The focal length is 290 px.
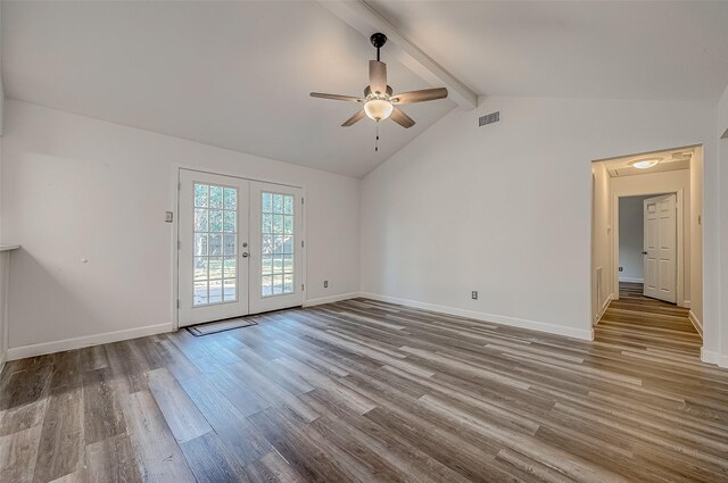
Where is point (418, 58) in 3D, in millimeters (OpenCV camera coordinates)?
(571, -1934, 3102)

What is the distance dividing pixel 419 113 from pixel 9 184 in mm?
4847

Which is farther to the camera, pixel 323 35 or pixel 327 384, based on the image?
pixel 323 35

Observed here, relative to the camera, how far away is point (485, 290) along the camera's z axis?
436cm

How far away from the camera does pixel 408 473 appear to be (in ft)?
4.93

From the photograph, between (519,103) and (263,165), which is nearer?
(519,103)

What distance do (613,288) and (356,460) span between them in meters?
6.77

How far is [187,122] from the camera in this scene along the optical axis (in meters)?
3.68

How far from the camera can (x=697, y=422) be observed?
1926 mm

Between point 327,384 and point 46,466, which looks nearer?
point 46,466

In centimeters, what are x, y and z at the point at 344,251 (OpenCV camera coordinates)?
(-41, 21, 607)

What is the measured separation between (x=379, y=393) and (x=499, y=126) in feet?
12.8

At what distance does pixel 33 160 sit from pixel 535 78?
17.9ft

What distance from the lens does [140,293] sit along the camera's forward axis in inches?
144

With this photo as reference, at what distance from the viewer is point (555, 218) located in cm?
376

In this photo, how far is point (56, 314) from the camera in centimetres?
313

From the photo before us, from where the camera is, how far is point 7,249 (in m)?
2.63

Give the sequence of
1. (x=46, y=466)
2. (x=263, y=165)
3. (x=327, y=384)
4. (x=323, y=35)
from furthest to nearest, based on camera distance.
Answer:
(x=263, y=165), (x=323, y=35), (x=327, y=384), (x=46, y=466)

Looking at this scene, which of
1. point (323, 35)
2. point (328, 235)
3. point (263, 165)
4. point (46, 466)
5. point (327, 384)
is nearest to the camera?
point (46, 466)

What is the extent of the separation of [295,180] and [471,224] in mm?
3077

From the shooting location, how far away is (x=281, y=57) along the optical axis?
3051 millimetres

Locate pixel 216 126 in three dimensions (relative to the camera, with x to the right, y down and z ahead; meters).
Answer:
(-1.94, -1.51, 3.87)

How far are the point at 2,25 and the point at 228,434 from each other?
11.4 feet
